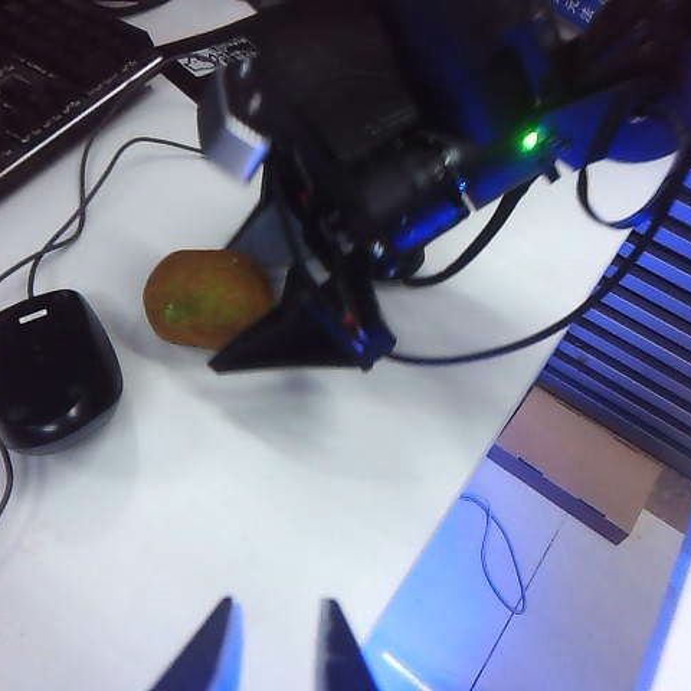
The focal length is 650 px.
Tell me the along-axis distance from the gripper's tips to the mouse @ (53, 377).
about 0.193 m
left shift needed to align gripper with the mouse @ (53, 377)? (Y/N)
Y
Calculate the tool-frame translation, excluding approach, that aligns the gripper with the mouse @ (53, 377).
left: 0.127 m; down: 0.081 m
